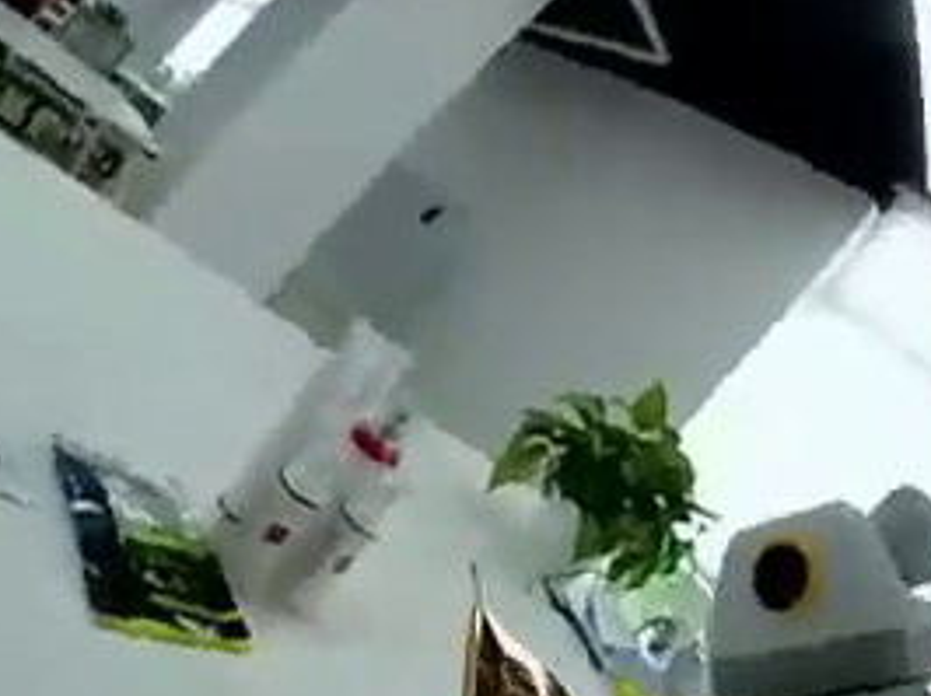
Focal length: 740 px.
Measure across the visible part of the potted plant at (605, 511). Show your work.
True size: about 37.6 cm
Opposite edges: (564, 397), (632, 584)
Apparent size = sqrt((632 - 564)^2 + (584 - 397)^2) = 199 px
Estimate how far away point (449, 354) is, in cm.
330.9
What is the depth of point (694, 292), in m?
2.90
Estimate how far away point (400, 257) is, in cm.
364.6
